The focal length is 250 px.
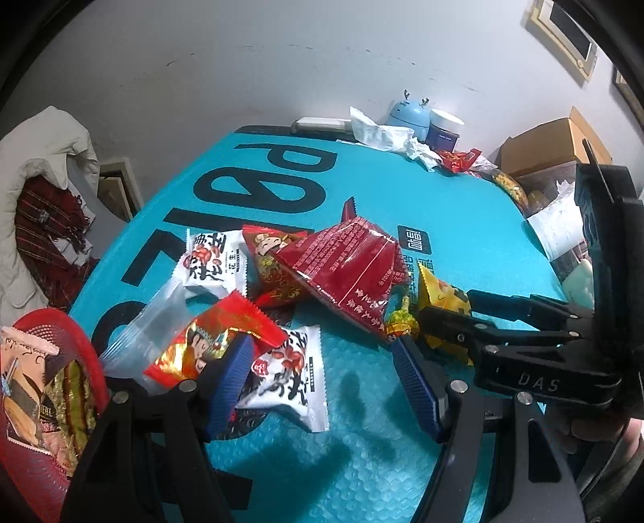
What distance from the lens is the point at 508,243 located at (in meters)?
0.273

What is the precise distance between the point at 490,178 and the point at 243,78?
57.3 centimetres

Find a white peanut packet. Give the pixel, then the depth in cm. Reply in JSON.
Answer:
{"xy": [288, 378], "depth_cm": 12.6}

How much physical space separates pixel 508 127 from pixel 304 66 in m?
0.479

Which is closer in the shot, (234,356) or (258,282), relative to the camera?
(234,356)

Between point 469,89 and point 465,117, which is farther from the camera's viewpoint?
point 465,117

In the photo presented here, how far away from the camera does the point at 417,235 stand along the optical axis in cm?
26.2

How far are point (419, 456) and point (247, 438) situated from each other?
0.373 feet

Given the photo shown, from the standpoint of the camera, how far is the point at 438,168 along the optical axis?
38.9 centimetres

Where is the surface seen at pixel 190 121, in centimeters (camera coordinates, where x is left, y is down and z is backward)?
(32.7, -38.1, -47.0)

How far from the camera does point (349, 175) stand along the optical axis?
329 millimetres

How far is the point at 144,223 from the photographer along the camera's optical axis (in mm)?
229

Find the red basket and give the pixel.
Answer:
(38, 475)

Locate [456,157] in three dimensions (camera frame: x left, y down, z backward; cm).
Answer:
(-25.4, -21.7, -37.5)

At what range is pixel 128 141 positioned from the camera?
0.499 m

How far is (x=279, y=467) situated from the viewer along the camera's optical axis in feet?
0.375

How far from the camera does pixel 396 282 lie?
18.6 centimetres

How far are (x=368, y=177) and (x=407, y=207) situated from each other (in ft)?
0.255

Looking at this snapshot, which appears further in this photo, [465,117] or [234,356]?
[465,117]
